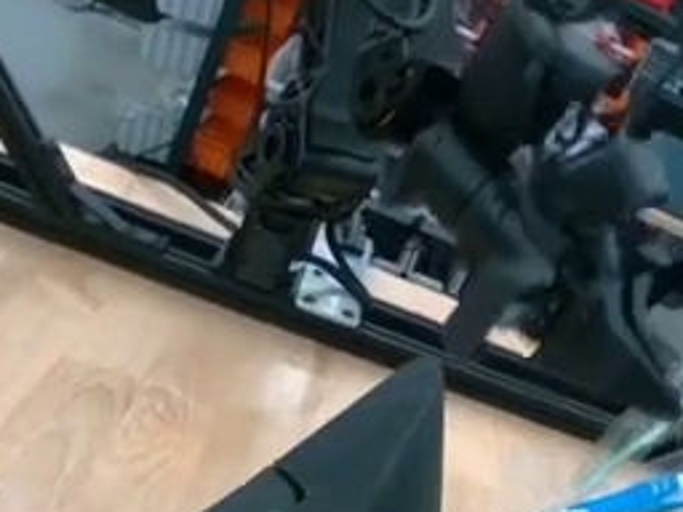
please estimate depth for the spot at 265,422
(Unit: centimeters) Roughly is fine. Spell it out.
fifty-three centimetres
Which has the larger depth value, the spot at 353,204 or the spot at 268,478?
the spot at 353,204
How far away from the viewer does the spot at 564,334 sit? (Unit: centimeters) Roughly is fine. Spell it out.
forty-two centimetres
